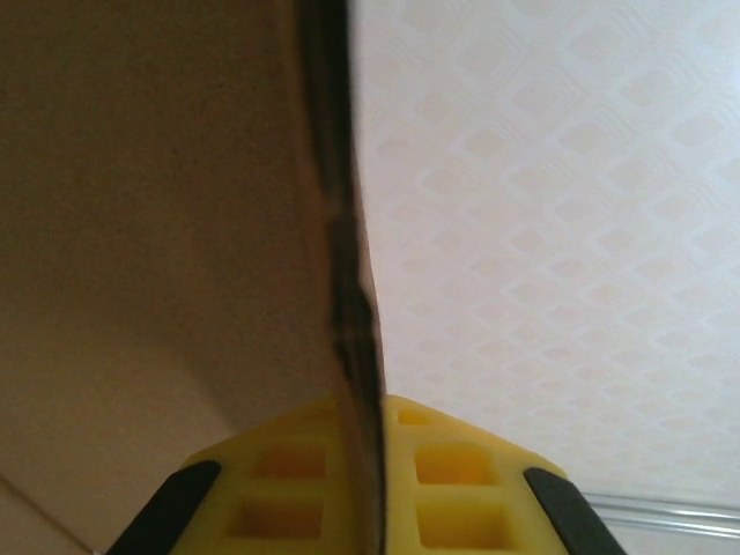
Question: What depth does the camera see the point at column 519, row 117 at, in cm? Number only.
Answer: 32.7

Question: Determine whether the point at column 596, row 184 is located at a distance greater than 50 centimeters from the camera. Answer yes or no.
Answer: No.

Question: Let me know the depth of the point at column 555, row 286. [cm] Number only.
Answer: 42.7

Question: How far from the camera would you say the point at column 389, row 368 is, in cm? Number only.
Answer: 58.3

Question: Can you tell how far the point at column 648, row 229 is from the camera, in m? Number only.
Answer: 0.365

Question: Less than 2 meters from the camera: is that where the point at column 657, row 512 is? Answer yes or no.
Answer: Yes.

